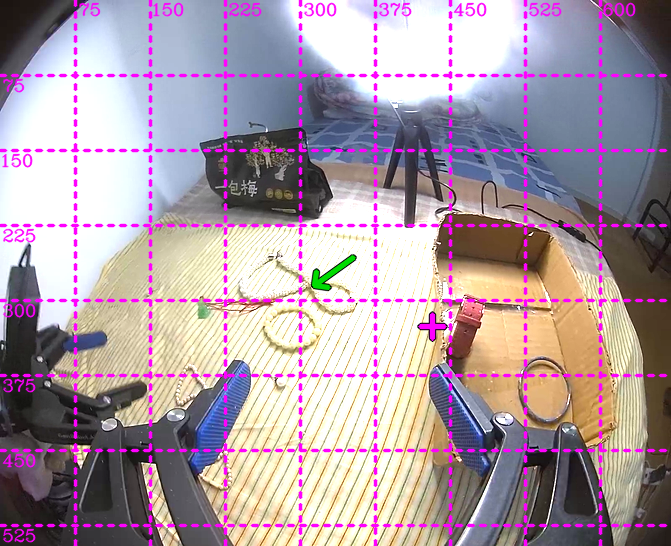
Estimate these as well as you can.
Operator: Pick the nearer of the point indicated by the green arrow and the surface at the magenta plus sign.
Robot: the surface at the magenta plus sign
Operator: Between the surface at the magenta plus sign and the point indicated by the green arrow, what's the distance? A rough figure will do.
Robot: around 137mm
